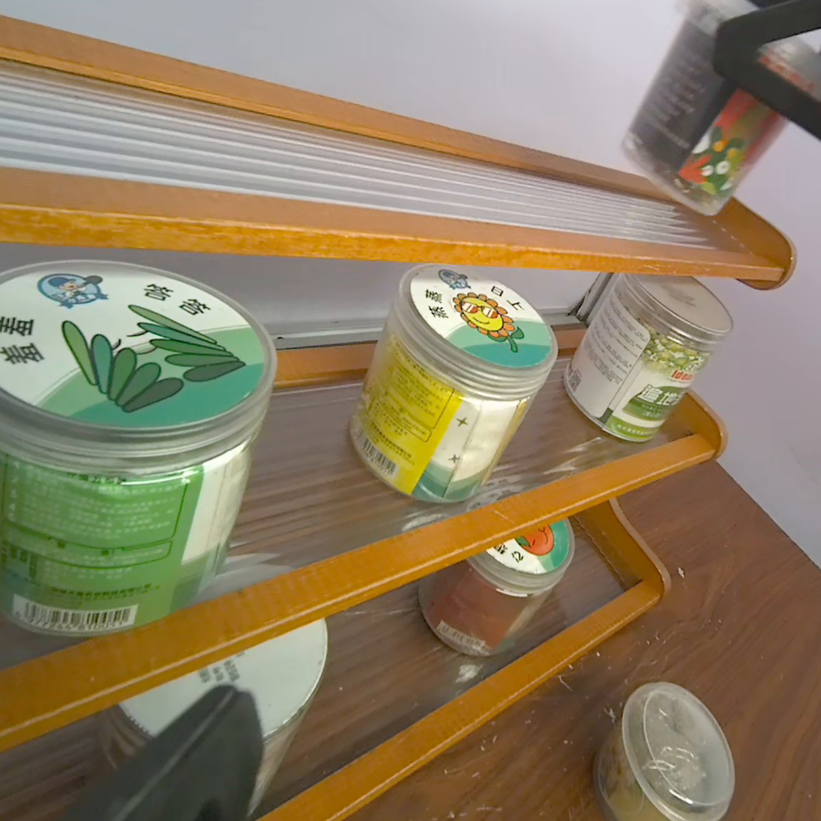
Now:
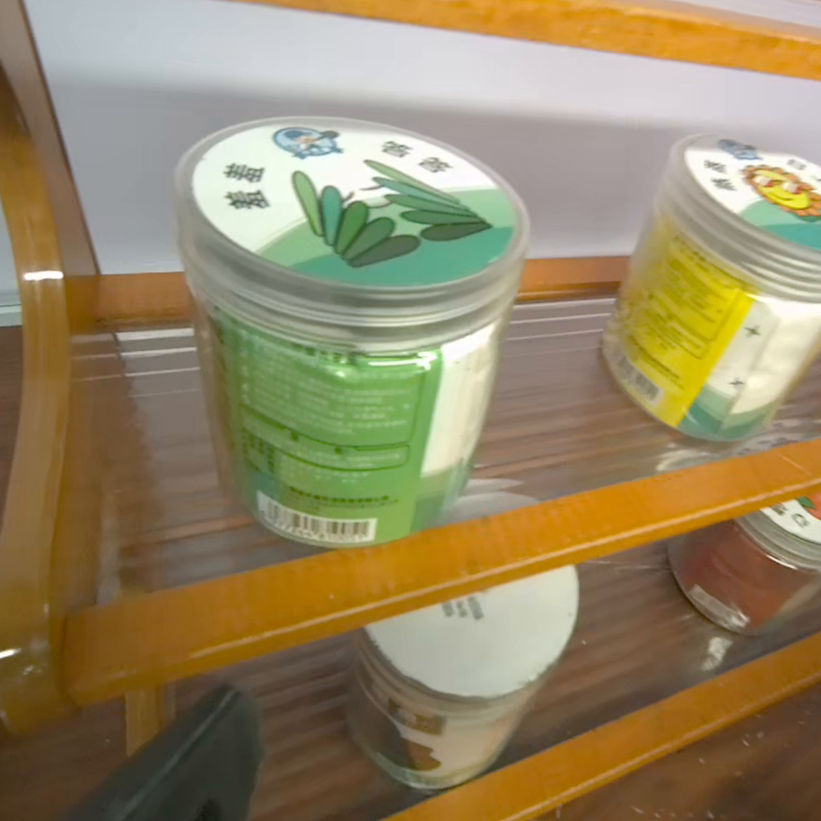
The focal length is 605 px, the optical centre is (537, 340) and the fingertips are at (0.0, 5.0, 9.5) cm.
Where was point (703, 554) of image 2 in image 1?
[446, 594]
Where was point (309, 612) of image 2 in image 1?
[69, 697]
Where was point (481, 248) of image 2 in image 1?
[237, 384]
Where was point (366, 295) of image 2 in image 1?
[138, 435]
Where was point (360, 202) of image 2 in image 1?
[128, 349]
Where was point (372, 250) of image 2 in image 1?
[141, 394]
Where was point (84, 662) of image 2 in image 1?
out of view
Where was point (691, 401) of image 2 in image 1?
[421, 474]
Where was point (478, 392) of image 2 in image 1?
[234, 491]
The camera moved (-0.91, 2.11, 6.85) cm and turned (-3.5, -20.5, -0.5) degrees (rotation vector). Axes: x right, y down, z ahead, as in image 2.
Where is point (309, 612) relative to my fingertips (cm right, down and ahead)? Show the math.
Same point in image 1: (69, 697)
Lens distortion: small
Corrected for the turn = (69, 697) rotated by (3.5, 20.5, 0.5) degrees = (355, 591)
Disparity in x = 355 − 309 = 46 px
Pixels from centre = 355 − 537 = -182 px
Depth = (focal length × move right − pixels from centre × move ahead) ÷ disparity = (605 × (-0.91) − (-182) × 6.85) ÷ 46 = (-550.55 − (-1246.7)) ÷ 46 = 696.15 ÷ 46 = 15.1 cm
Right of the camera ≈ -5.8 cm
Down from the camera ≈ 6.4 cm
From the fingertips = (right, down, depth) − fingertips = (-5.8, 6.4, 15.1) − (0.0, 5.0, 9.5) = (-5.8, 1.4, 5.6) cm
Between the fingers? no
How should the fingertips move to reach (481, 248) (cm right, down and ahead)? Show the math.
Same point in image 1: (237, 384)
Lens distortion: small, but non-square pixels can throw off triangulation
Estimated depth ≈ 15.2 cm
Right of the camera = (x − centre x) × depth ÷ focal length = (481 − 537) × 15.2 ÷ 605 = -1.4 cm
Down from the camera = (y − centre y) × depth ÷ focal length = (248 − 340) × 15.2 ÷ 605 = -2.3 cm
From the fingertips = (right, down, depth) − fingertips = (-1.4, -2.3, 15.2) − (0.0, 5.0, 9.5) = (-1.4, -7.3, 5.7) cm
Between the fingers? no
